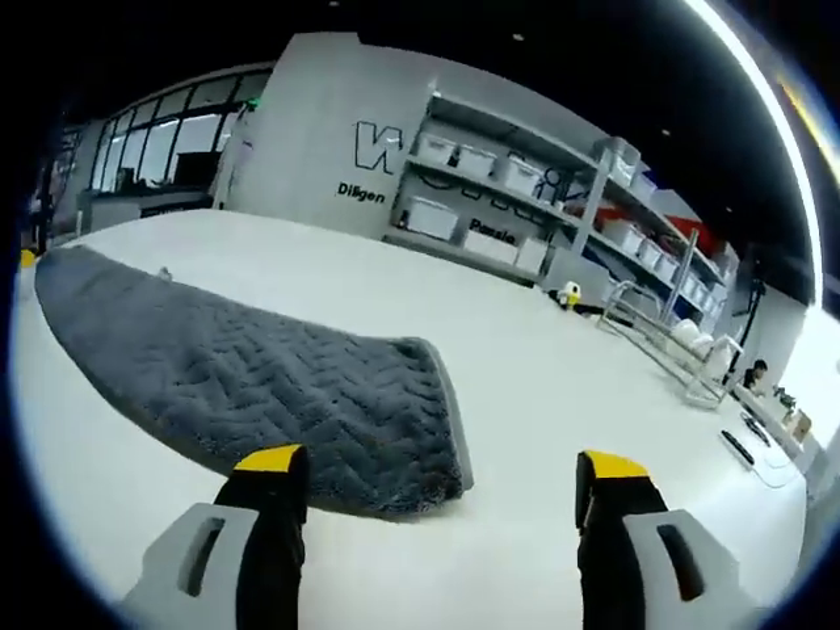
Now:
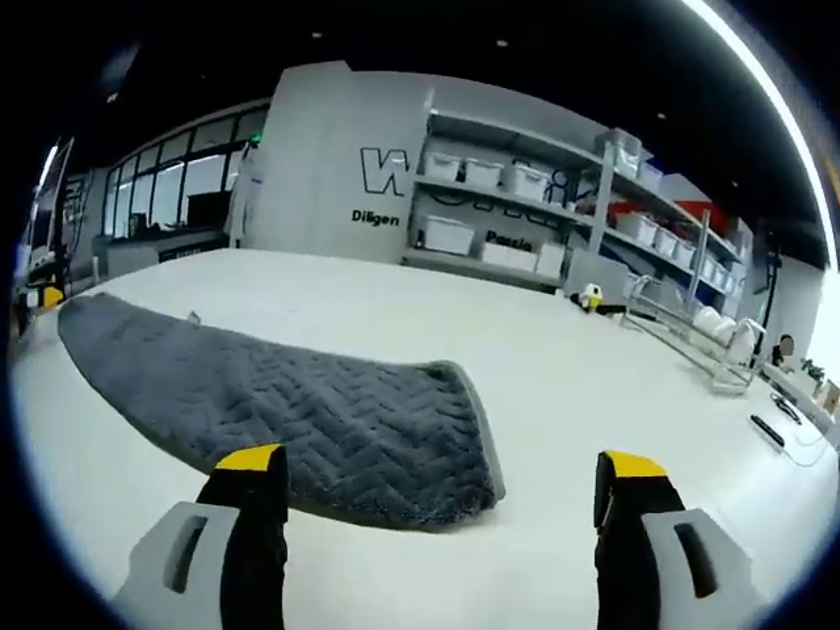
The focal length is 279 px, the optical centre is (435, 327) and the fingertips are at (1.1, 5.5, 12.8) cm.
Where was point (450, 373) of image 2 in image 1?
[421, 351]
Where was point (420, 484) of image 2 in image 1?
[380, 467]
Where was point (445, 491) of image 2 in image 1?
[408, 476]
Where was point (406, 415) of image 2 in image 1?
[370, 390]
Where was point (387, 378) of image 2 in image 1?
[354, 350]
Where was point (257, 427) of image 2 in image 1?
[214, 390]
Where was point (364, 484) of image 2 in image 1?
[320, 462]
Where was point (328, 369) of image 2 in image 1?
[294, 335]
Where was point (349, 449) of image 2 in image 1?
[307, 422]
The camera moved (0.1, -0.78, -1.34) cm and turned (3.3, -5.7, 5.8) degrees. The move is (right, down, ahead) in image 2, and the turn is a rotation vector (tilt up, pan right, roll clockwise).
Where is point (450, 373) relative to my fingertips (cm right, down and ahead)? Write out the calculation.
Match in image 1: (421, 351)
Lens distortion: small
Without the rotation = (421, 351) rotated by (-3.3, 5.7, -5.8) degrees = (452, 367)
Shift in y = 367 - 373 = -6 px, too small to triangulate
Depth ≈ 24.8 cm
Right of the camera = (x - centre x) · depth / focal length = (450 - 435) · 24.8 / 279 = 1.3 cm
Down from the camera = (y - centre y) · depth / focal length = (373 - 327) · 24.8 / 279 = 4.1 cm
Offset = (right, down, depth) - fingertips = (1.3, 4.1, 24.8) - (1.1, 5.5, 12.8) = (0.2, -1.4, 12.0) cm
Between the fingers? no
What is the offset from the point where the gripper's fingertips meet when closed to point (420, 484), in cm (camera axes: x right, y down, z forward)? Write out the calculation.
Match in image 1: (380, 467)
Lens distortion: too large to triangulate
Depth ≈ 14.4 cm
Right of the camera ≈ -0.9 cm
Down from the camera ≈ 9.2 cm
Offset = (right, down, depth) - fingertips = (-0.9, 9.2, 14.4) - (1.1, 5.5, 12.8) = (-2.0, 3.7, 1.6) cm
Between the fingers? no
